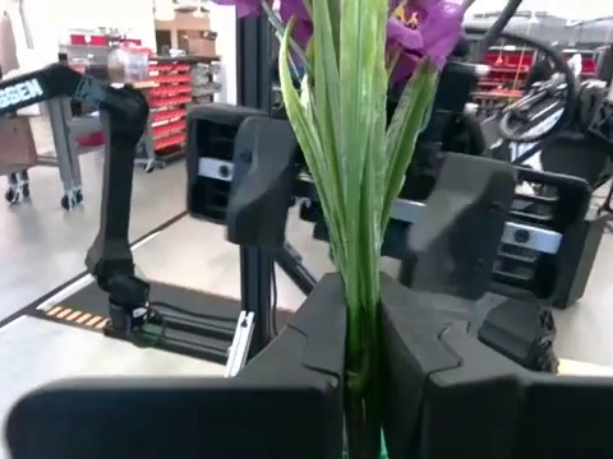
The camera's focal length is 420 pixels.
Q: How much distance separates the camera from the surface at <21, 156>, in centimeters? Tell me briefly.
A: Depth: 328.1cm.
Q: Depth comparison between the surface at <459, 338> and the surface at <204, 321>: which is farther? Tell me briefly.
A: That would be the surface at <204, 321>.
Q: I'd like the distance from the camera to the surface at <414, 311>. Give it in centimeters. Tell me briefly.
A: Around 8.1cm.
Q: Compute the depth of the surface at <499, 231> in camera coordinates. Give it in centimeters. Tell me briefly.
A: It's about 15.5cm away.
